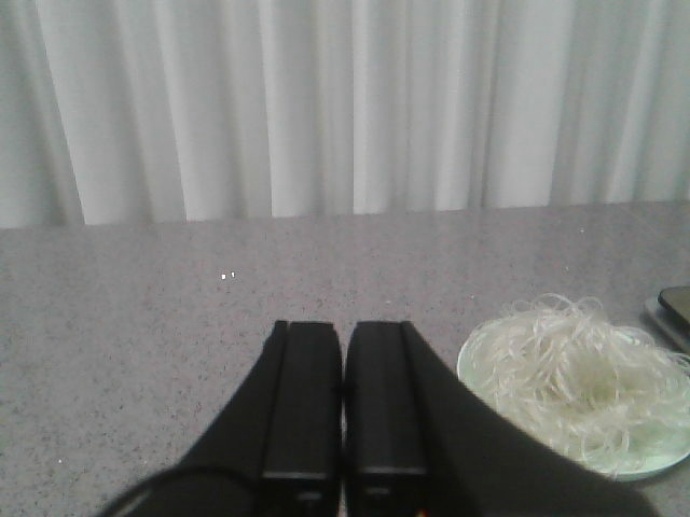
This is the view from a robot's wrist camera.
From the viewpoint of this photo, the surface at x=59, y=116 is 760 millimeters away.
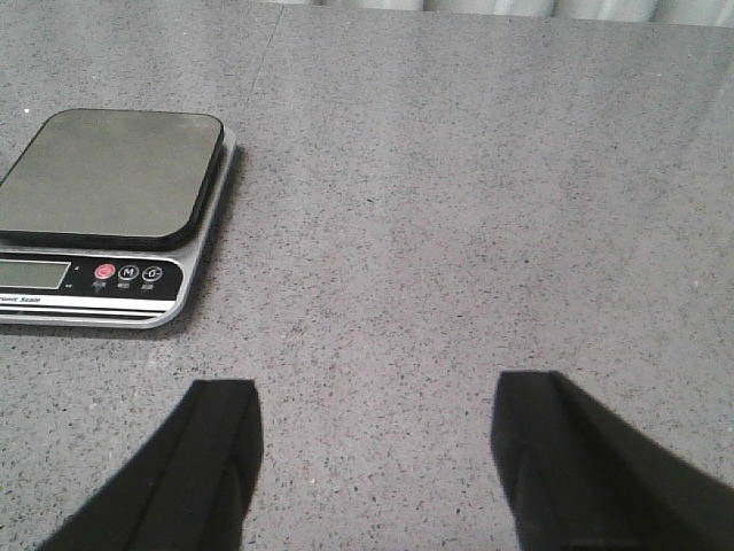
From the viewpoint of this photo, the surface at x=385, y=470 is 294 millimeters away.
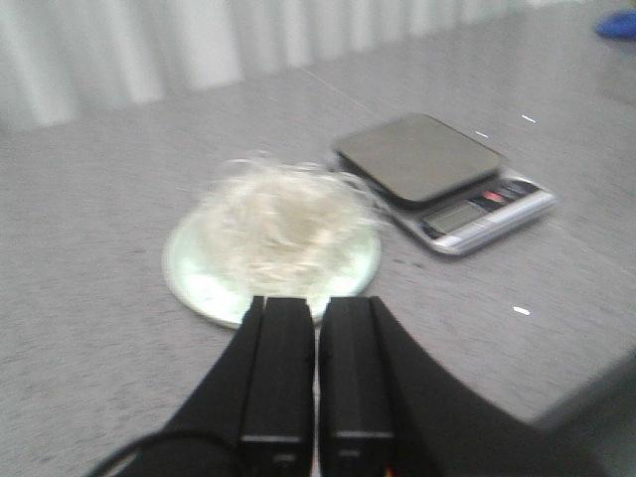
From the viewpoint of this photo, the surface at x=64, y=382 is 351 millimeters away.
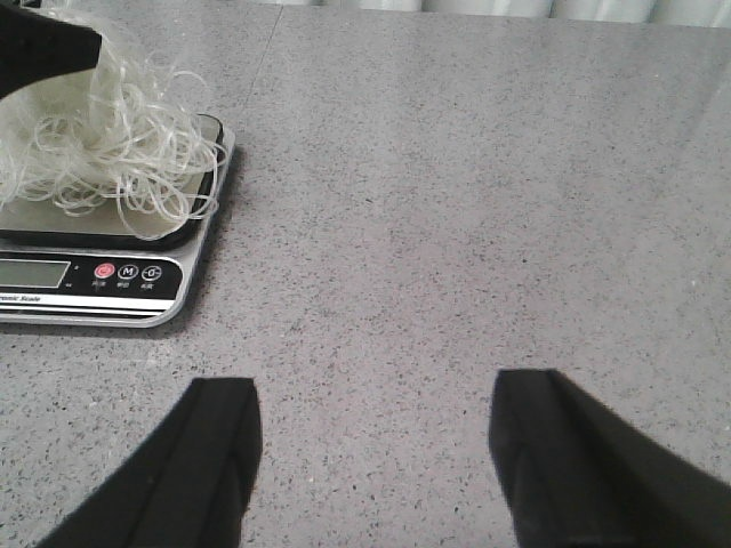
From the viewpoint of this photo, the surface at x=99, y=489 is 76 millimeters away.
